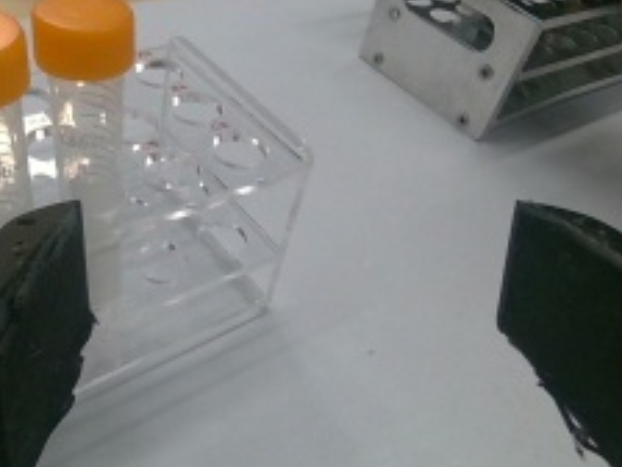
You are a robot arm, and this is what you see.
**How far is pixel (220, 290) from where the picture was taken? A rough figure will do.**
23 centimetres

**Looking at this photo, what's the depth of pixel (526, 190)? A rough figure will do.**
33 centimetres

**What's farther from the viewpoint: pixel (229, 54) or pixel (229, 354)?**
Pixel (229, 54)

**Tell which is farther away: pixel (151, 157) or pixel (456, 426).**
Pixel (456, 426)

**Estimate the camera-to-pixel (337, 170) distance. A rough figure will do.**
30 centimetres

